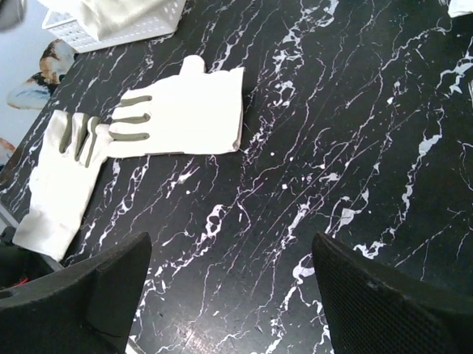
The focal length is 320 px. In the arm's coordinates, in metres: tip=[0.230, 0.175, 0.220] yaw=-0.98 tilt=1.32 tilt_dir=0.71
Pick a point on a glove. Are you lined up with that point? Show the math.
Glove: pixel (189, 112)
Going straight down, the gripper lands at: (321, 294)
Error right in the picture: about -0.160 m
Error up in the picture: about 0.265 m
Picture right, in the arm's axes = (cos(yaw), sin(yaw)) = (cos(-0.98), sin(-0.98)) = (0.557, -0.830)
Picture up, in the arm's axes = (-sin(yaw), cos(yaw)) = (0.830, 0.557)
Move = error right * picture right + error up * picture up = -0.160 * (0.557, -0.830) + 0.265 * (0.830, 0.557) = (0.131, 0.280) m
Goal = tip + move = (0.230, 0.175) + (0.131, 0.280) = (0.361, 0.455) m
Length of the move = sqrt(0.131^2 + 0.280^2) = 0.309 m
Lined up (within 0.02 m)? 0.309 >= 0.02, so no
